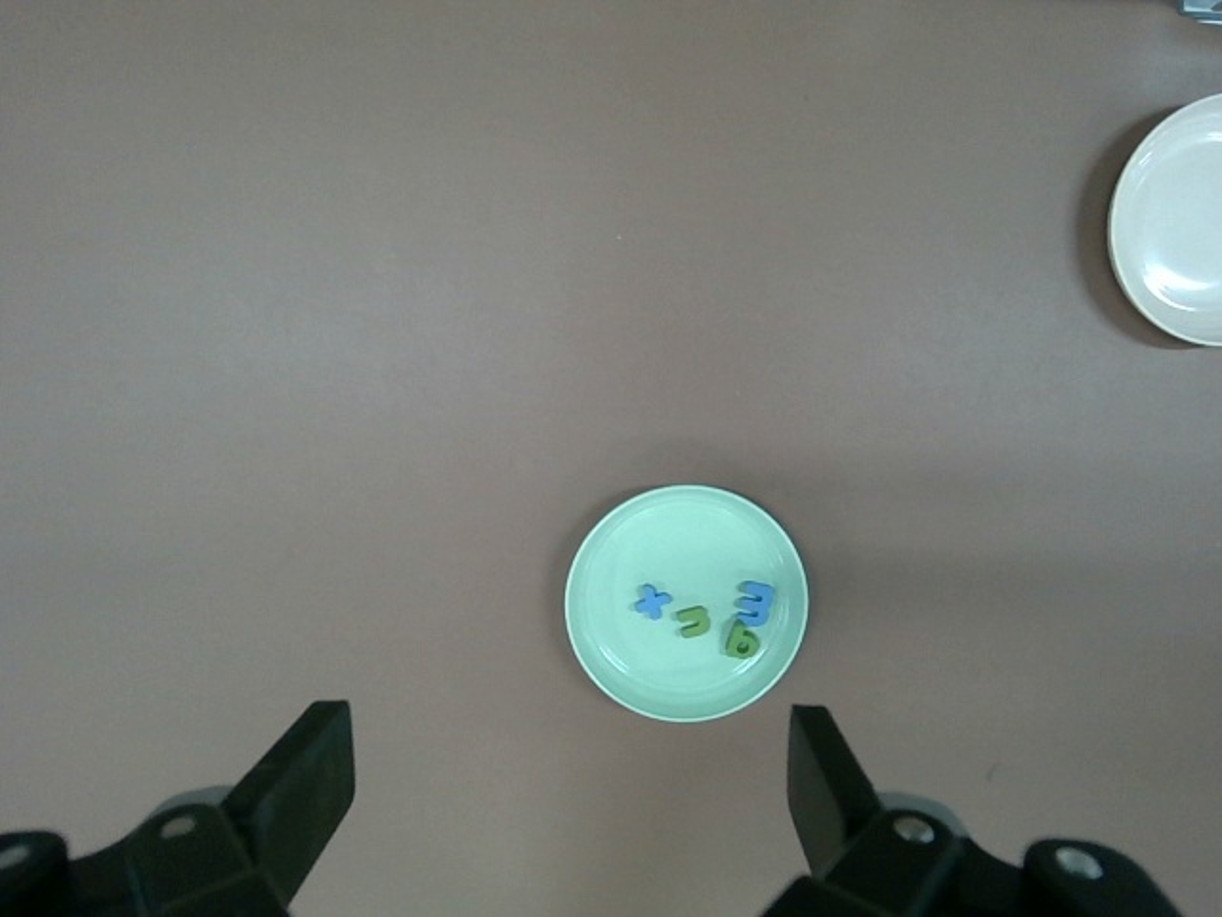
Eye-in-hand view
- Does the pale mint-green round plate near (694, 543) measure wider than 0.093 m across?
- yes
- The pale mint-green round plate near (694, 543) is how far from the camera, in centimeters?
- I'd estimate 62.5 cm.
